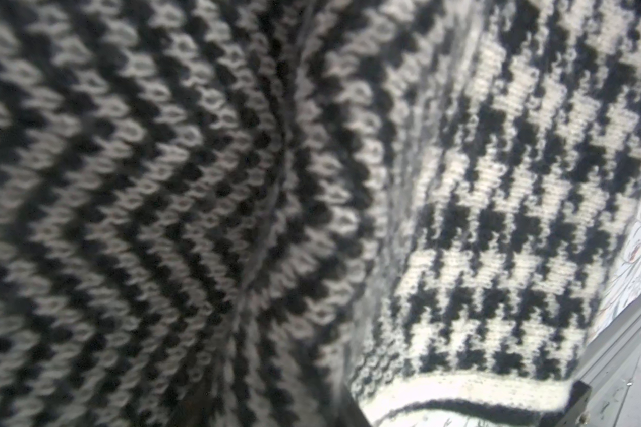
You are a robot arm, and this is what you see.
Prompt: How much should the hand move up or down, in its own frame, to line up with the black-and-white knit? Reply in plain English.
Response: Around 63 mm up, I think.

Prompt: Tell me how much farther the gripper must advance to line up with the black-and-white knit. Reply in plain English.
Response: About 19 mm along the axis.

